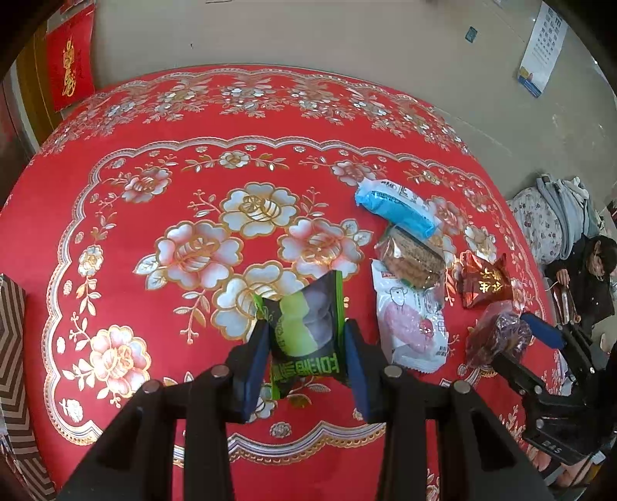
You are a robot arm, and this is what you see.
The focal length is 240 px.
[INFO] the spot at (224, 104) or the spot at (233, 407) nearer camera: The spot at (233, 407).
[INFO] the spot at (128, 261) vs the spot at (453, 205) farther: The spot at (453, 205).
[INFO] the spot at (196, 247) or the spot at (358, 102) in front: The spot at (196, 247).
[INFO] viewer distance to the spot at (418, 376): 6 in.
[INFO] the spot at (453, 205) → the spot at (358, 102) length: 9 in.
